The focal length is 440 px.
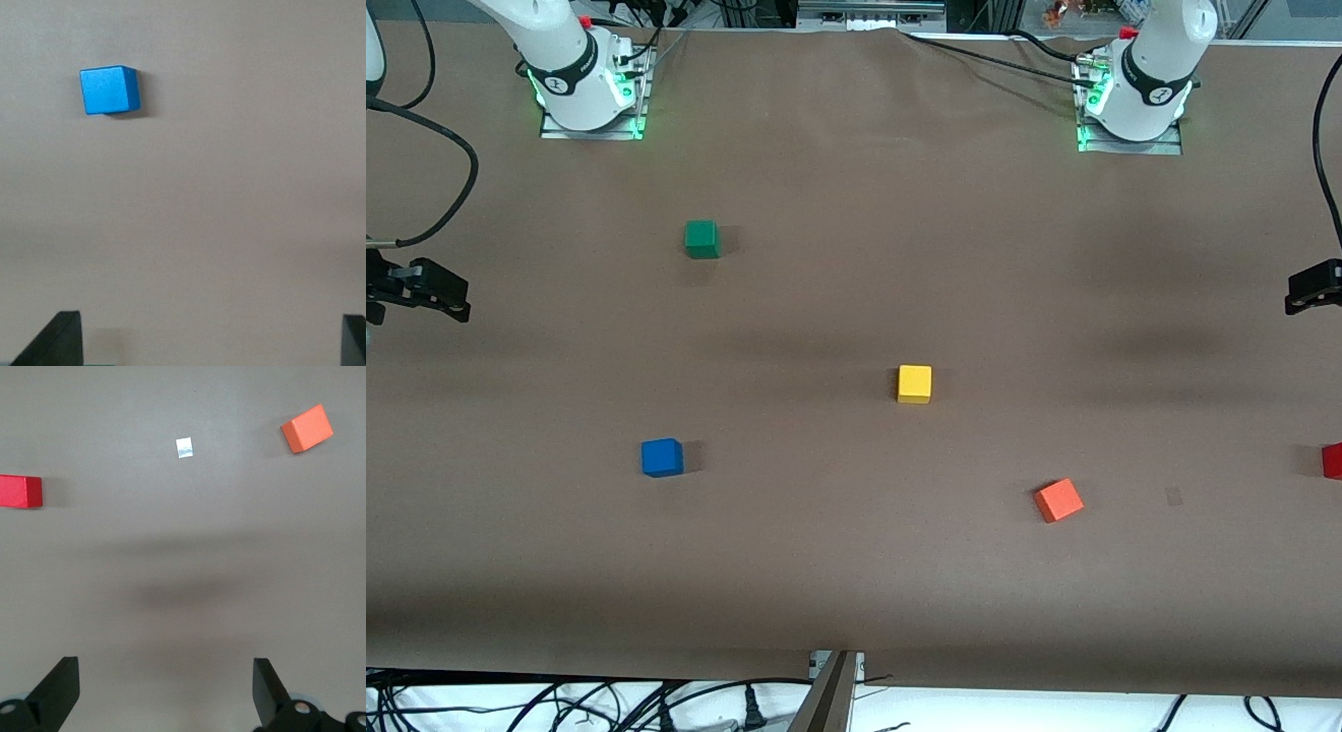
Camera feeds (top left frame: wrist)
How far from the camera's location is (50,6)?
537mm

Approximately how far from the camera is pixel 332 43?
49.1 cm

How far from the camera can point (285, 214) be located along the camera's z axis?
538mm

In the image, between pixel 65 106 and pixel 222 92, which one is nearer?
pixel 222 92

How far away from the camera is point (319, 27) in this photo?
49.0 centimetres

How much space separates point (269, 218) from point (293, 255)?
5.7 centimetres

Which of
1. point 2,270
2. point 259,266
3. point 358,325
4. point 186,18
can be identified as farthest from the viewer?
point 2,270

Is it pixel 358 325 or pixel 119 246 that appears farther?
pixel 119 246

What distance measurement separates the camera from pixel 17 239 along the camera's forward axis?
60.0 cm

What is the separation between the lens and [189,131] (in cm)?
53.8

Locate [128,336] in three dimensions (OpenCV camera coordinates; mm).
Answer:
(-69, 201, 602)

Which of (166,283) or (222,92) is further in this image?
(166,283)

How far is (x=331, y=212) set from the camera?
20.79 inches

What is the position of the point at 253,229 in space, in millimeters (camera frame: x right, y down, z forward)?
(88, 57, 547)

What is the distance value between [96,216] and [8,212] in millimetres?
113

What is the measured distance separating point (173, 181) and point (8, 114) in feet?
0.712

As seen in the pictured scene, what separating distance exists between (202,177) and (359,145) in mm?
195

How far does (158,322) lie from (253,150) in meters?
0.256

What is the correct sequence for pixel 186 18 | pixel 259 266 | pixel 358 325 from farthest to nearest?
pixel 259 266 → pixel 186 18 → pixel 358 325

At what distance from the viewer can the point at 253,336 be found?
0.575 m

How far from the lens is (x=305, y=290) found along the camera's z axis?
552mm

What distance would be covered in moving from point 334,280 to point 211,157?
220 mm

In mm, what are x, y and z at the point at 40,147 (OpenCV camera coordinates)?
(-173, -45, 572)
